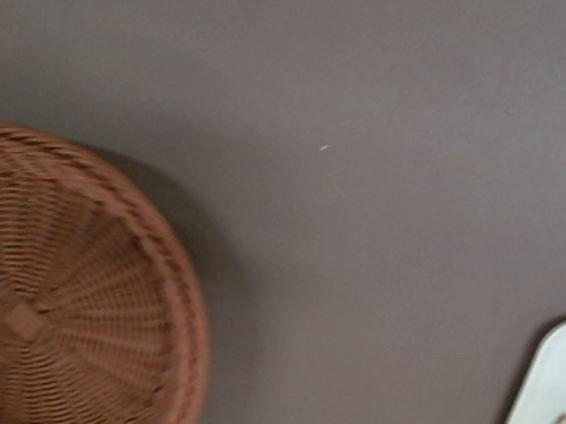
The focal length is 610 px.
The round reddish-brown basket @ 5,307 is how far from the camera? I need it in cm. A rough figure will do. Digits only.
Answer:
46
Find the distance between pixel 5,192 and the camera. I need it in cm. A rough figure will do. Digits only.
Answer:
45
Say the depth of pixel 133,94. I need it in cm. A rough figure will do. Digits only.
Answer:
44
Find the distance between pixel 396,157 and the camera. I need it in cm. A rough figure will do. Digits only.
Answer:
43
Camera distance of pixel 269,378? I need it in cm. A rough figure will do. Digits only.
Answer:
47
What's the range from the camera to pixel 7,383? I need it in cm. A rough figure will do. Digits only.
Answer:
47
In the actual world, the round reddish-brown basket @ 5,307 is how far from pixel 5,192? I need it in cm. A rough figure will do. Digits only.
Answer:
9
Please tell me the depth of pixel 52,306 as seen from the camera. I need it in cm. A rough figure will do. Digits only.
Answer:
46
